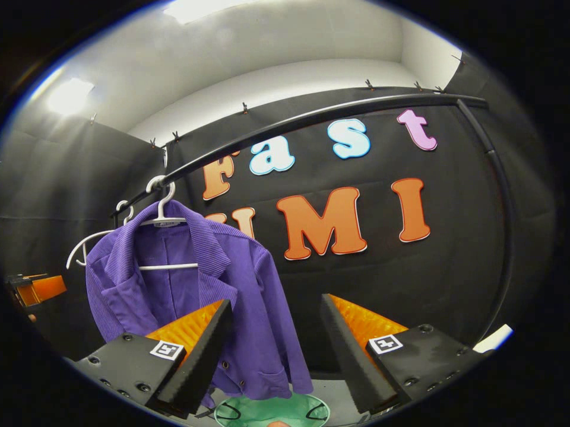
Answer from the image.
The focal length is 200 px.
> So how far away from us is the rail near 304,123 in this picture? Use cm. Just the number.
20.9
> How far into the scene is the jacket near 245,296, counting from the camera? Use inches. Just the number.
12.5
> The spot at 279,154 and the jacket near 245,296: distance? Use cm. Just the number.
83.7
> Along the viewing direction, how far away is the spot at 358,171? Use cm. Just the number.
82.9
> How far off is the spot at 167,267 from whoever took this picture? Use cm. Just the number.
30.7
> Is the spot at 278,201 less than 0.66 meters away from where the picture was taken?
No.
